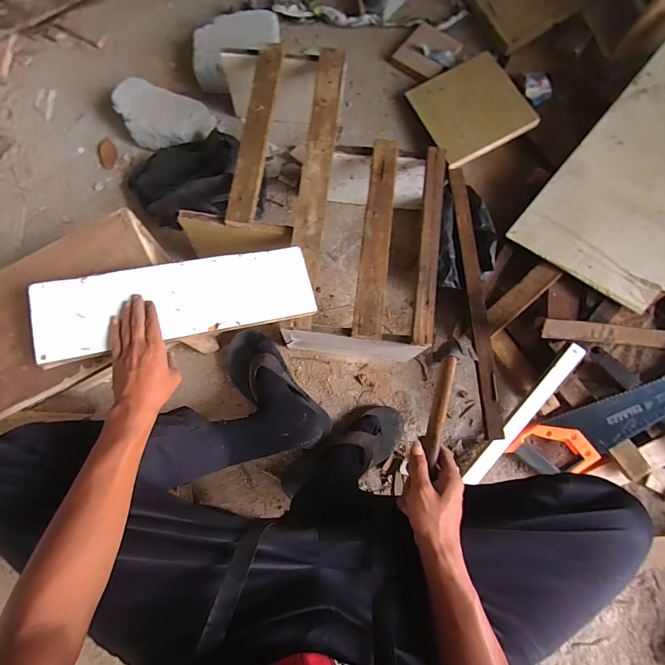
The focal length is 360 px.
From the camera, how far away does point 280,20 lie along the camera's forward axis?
0.949 metres

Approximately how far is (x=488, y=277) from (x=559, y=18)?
637 mm

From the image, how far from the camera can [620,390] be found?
2.332ft

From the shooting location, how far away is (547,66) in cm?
92.9

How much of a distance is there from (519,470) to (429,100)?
819 millimetres

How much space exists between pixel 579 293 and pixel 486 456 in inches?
14.05

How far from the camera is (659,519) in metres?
0.736

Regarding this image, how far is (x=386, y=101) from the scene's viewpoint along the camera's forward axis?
90.6 cm

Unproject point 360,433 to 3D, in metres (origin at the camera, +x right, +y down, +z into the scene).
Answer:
(0.049, 0.195, 0.679)

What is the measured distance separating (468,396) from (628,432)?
0.939 ft

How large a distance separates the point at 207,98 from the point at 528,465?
112.6cm

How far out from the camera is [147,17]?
0.944 m

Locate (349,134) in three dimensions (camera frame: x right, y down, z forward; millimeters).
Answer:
(32, -453, 895)

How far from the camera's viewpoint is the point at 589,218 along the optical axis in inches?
29.75

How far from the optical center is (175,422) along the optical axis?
20.34 inches

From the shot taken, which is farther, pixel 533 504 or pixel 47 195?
pixel 47 195

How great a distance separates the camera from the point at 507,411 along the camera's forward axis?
2.449 ft

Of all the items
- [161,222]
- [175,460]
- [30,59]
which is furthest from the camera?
[30,59]

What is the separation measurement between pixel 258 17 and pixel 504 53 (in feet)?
1.875

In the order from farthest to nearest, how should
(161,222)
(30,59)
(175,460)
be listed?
(30,59) → (161,222) → (175,460)

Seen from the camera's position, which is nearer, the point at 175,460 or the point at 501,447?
the point at 175,460

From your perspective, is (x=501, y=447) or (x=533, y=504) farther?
(x=501, y=447)

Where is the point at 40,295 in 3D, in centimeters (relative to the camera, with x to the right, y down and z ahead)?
(-41.8, -5.0, 49.2)
